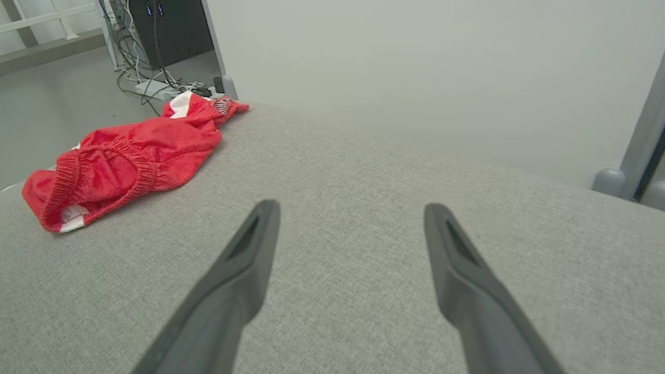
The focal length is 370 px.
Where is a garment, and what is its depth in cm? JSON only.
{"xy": [135, 159], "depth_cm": 35.1}
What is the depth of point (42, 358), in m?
0.230
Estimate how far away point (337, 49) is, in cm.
77.7
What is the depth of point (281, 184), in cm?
36.1
